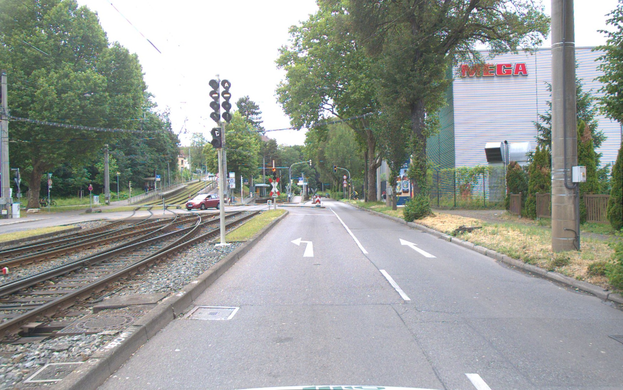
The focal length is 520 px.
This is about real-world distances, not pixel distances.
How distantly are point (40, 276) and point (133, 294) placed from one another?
103 inches

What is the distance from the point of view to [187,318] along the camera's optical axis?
6.35m

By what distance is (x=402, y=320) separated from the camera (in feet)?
20.5

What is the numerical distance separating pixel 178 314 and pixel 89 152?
60.4 m

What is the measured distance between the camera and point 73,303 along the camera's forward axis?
740 cm

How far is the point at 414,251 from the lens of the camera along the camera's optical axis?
13843 millimetres

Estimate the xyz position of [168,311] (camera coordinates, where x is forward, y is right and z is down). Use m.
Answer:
(6.07, -1.72, 1.32)

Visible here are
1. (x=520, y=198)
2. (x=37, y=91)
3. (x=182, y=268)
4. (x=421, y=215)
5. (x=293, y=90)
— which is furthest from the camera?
(x=37, y=91)

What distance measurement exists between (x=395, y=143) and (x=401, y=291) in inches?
1021

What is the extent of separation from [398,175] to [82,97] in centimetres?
3127

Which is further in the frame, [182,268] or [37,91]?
[37,91]

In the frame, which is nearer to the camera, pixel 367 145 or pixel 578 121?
pixel 578 121

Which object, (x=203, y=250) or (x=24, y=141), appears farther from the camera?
(x=24, y=141)

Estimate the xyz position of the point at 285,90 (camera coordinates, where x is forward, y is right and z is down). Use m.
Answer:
(45.03, -2.66, -8.29)

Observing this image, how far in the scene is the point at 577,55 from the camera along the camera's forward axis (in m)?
11.3

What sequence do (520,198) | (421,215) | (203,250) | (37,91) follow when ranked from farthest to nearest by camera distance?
(37,91)
(520,198)
(421,215)
(203,250)

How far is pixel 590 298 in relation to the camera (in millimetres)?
7684

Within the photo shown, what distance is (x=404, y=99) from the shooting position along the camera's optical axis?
78.4 ft

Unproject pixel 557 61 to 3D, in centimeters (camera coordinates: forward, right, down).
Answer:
(1124, 517, -267)

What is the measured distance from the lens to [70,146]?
54921mm

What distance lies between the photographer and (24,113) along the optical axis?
158 feet

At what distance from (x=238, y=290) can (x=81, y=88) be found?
46.4 m

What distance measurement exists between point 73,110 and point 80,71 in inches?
254
